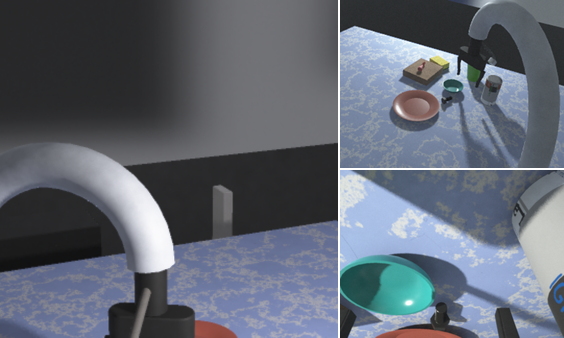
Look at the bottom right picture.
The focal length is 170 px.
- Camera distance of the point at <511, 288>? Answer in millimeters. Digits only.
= 216
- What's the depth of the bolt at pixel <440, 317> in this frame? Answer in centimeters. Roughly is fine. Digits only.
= 23
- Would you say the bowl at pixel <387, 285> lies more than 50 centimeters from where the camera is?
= no
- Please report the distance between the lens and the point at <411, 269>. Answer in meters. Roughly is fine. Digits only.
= 0.15
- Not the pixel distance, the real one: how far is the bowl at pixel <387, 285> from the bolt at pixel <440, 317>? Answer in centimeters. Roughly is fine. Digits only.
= 8
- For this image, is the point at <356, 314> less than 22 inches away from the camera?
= yes
